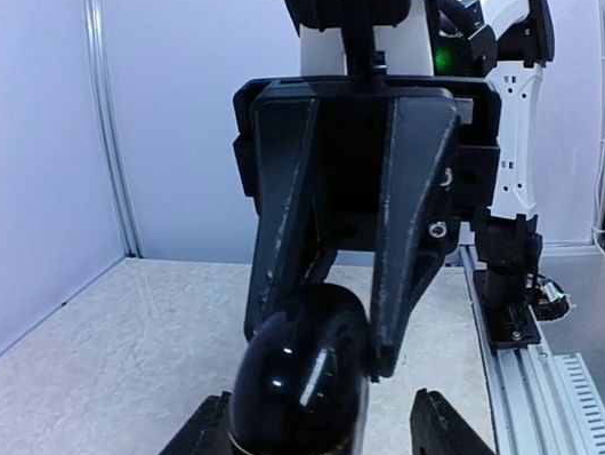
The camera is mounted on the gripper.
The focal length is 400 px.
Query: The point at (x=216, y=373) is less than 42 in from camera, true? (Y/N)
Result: Y
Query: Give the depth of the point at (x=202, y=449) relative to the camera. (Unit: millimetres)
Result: approx. 75 mm
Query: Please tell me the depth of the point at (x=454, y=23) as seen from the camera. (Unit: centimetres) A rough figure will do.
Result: approx. 22 cm
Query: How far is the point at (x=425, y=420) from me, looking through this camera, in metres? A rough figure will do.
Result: approx. 0.09 m
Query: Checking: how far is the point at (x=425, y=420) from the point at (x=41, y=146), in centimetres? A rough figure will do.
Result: approx. 80 cm
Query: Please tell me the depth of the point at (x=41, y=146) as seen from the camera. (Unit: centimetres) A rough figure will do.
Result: approx. 65 cm
